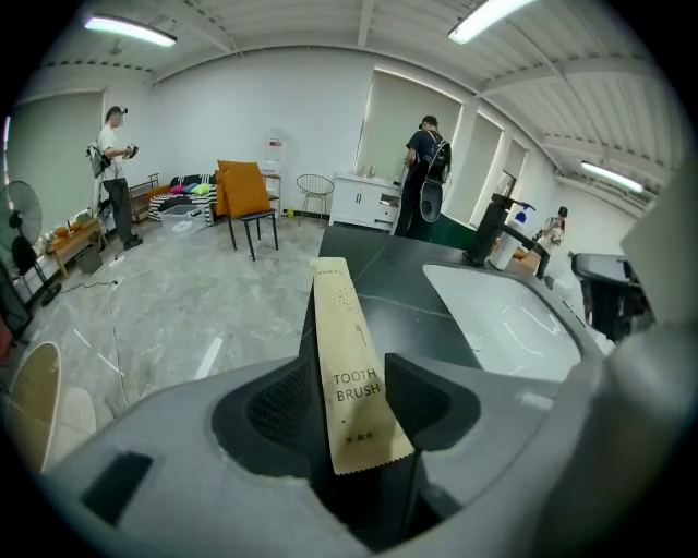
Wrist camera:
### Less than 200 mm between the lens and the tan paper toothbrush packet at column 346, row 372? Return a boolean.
true

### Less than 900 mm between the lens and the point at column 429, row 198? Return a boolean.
false

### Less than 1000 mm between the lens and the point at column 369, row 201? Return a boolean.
false

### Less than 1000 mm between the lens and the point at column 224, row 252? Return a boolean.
false

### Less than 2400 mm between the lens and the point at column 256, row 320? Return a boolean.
true

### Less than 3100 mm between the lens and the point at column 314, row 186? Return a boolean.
true

